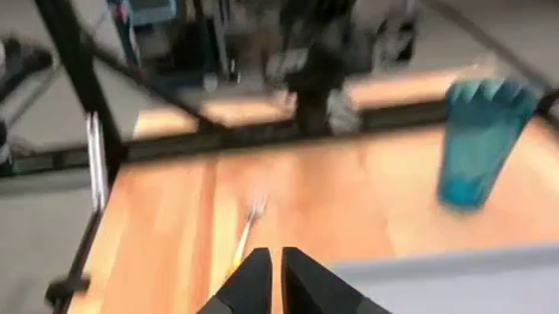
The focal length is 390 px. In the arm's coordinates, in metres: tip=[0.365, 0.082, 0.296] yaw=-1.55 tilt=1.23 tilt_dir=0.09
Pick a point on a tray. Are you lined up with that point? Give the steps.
Tray: at (474, 290)
Going straight down, the gripper lands: below the picture
Offset right in the picture ≈ 0.190 m
Offset up in the picture ≈ 0.179 m
Picture right, in the arm's axes = (cos(yaw), sin(yaw)) = (cos(-1.55), sin(-1.55)) = (0.021, -1.000)
Picture up, in the arm's axes = (-sin(yaw), cos(yaw)) = (1.000, 0.021)
Move = offset right × picture right + offset up × picture up = 0.190 × (0.021, -1.000) + 0.179 × (1.000, 0.021) = (0.183, -0.186) m
Goal = tip + move = (0.365, 0.082) + (0.183, -0.186) = (0.548, -0.104) m
Distance to move = √(0.183² + (-0.186)²) = 0.261 m
Lined up (within 0.02 m)? 0.261 ≥ 0.02, so no
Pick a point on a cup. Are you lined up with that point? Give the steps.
Cup: at (480, 140)
Going straight down, the gripper lands: below the picture
Offset right in the picture ≈ 0.233 m
Offset up in the picture ≈ 0.308 m
Picture right, in the arm's axes = (cos(yaw), sin(yaw)) = (cos(-1.55), sin(-1.55)) = (0.021, -1.000)
Picture up, in the arm's axes = (-sin(yaw), cos(yaw)) = (1.000, 0.021)
Move = offset right × picture right + offset up × picture up = 0.233 × (0.021, -1.000) + 0.308 × (1.000, 0.021) = (0.313, -0.227) m
Goal = tip + move = (0.365, 0.082) + (0.313, -0.227) = (0.678, -0.145) m
Distance to move = √(0.313² + (-0.227)²) = 0.387 m
Lined up (within 0.02 m)? 0.387 ≥ 0.02, so no
